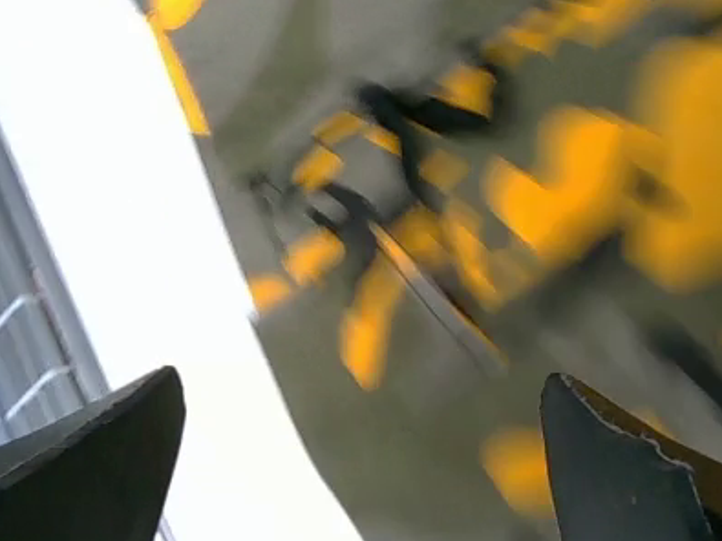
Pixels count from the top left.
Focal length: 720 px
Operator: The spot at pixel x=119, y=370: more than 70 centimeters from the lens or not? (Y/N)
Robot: N.
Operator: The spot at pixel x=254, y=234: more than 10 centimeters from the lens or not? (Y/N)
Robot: Y.
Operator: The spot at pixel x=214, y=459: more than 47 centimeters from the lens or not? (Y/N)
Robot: N.
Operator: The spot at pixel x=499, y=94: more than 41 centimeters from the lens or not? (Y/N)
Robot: N.
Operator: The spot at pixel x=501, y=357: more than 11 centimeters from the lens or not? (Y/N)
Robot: Y.
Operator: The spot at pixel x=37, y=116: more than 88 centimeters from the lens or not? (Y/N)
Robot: N.
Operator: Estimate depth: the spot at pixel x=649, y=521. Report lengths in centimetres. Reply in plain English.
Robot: Around 8.9 centimeters.
